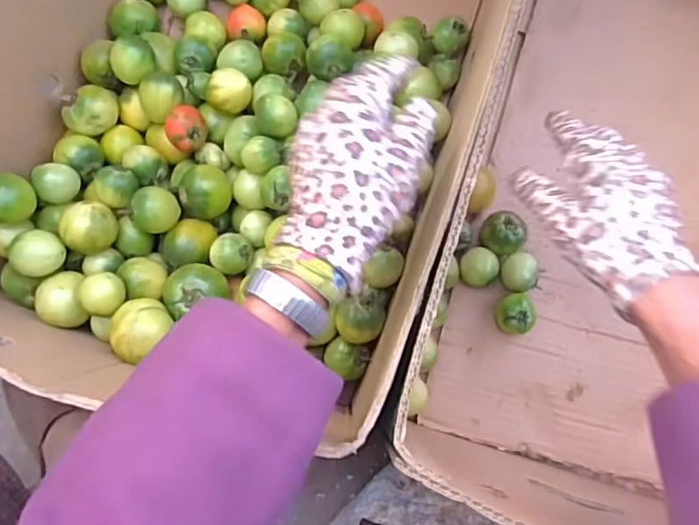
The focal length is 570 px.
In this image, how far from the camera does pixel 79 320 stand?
0.453 metres

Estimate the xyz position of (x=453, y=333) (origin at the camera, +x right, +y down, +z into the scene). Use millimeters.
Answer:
(95, 66, 519)

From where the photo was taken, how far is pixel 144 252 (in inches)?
19.44

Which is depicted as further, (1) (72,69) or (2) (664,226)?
(1) (72,69)

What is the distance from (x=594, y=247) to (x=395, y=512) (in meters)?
0.272

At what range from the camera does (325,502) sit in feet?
1.697

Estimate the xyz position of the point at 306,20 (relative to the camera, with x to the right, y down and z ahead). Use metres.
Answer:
(-0.040, -0.229, 0.536)

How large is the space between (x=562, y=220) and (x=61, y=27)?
44.3 cm

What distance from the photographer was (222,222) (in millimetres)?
517

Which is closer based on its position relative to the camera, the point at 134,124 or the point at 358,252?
the point at 358,252

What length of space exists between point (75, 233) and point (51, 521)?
248 mm

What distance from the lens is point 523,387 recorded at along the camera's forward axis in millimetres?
520

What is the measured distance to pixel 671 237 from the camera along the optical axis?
314 millimetres

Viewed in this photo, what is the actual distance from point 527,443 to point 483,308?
12.8cm

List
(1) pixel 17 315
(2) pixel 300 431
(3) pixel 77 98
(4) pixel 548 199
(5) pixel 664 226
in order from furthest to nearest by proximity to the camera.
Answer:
(3) pixel 77 98 → (1) pixel 17 315 → (4) pixel 548 199 → (5) pixel 664 226 → (2) pixel 300 431

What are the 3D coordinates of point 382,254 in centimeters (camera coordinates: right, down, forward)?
(2.6, -0.6, 44.2)

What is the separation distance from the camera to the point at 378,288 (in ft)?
1.445

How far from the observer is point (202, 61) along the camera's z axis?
0.511 meters

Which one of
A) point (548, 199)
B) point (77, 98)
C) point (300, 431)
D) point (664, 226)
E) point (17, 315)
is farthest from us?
point (77, 98)

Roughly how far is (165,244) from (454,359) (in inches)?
10.78

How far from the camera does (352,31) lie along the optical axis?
51.6cm

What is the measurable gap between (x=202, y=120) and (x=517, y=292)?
12.51 inches
